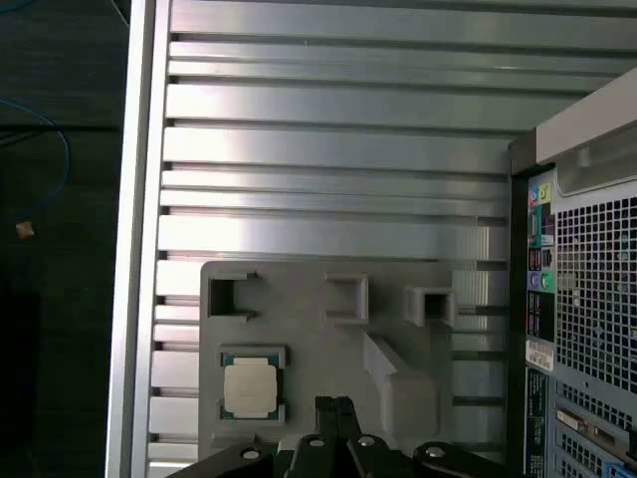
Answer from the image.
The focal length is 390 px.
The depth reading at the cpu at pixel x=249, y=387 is 32.1 centimetres.
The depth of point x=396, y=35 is 35.7 centimetres.
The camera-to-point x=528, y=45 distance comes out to 35.6 centimetres.
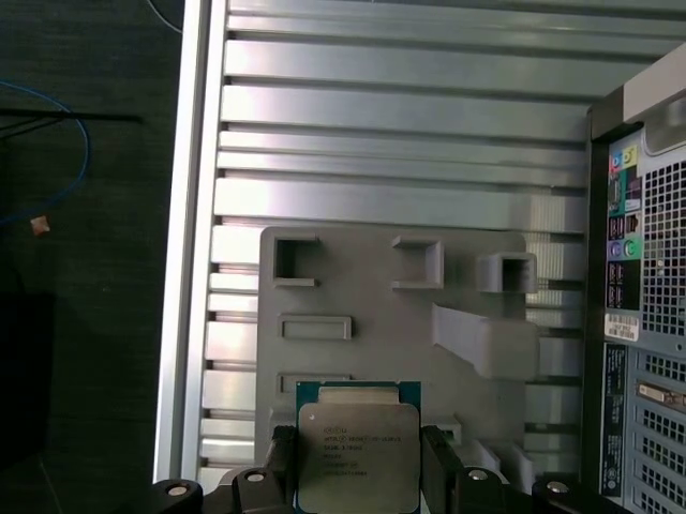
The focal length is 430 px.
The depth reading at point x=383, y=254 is 34.5 centimetres.
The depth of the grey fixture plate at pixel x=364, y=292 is 34.4 centimetres.
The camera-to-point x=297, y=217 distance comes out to 35.2 centimetres.
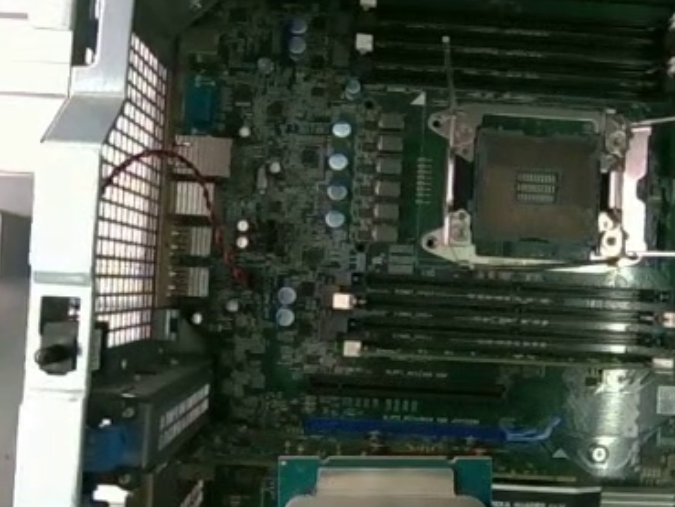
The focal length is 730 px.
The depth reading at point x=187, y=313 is 32.5 centimetres.
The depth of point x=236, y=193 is 33.5 centimetres.
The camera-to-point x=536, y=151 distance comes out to 33.2 centimetres.
